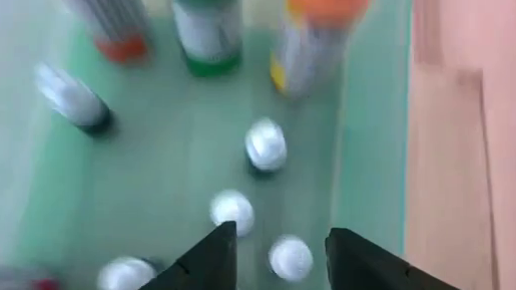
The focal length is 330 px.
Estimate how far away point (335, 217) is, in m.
0.175
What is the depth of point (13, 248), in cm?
16.2
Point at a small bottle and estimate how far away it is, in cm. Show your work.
Position in the image: (74, 100)
Edge pixels: (60, 113), (82, 83)
Apparent size = sqrt((82 - 60)**2 + (113 - 83)**2) = 37 px
Real size ~ 1.7 cm
Depth = focal length * real size / apparent size = 330 * 1.7 / 37 = 15.2 cm
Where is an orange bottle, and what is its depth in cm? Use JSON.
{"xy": [321, 17], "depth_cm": 12.5}
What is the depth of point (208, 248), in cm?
8.3
